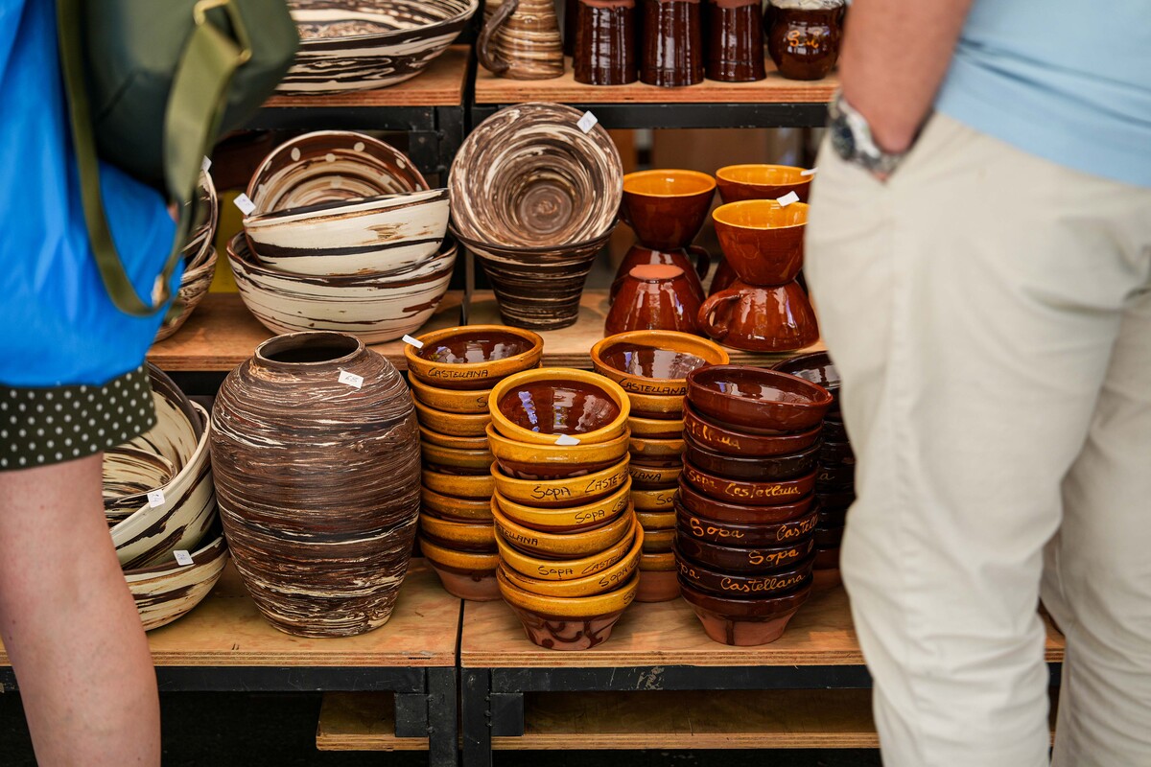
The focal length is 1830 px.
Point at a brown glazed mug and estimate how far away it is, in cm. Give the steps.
Location: (654, 301)
Edge pixels: (608, 313), (692, 293)
Size in the image = √((692 - 608)² + (313 - 293)²) = 86 px
True size ≈ 9.3 cm
Depth = focal length · true size / size in the image = 1830 · 9.3 / 86 = 197.9 cm
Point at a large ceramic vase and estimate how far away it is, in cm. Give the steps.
Location: (317, 482)
Edge pixels: (306, 333), (332, 636)
Size in the image = √((332 - 306)² + (636 - 333)²) = 304 px
True size ≈ 29.0 cm
Depth = focal length · true size / size in the image = 1830 · 29.0 / 304 = 174.6 cm
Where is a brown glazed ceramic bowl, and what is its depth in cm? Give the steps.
Location: (742, 555)
Edge pixels: (679, 553), (807, 555)
Size in the image = √((807 - 679)² + (555 - 553)²) = 128 px
True size ≈ 12.3 cm
Depth = focal length · true size / size in the image = 1830 · 12.3 / 128 = 175.9 cm
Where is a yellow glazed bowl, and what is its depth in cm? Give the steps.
Location: (559, 406)
Edge pixels: (488, 404), (629, 409)
Size in the image = √((629 - 488)² + (409 - 404)²) = 141 px
True size ≈ 14.0 cm
Depth = focal length · true size / size in the image = 1830 · 14.0 / 141 = 181.7 cm
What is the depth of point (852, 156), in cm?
133.0
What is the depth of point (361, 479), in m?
1.734
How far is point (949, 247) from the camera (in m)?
1.307
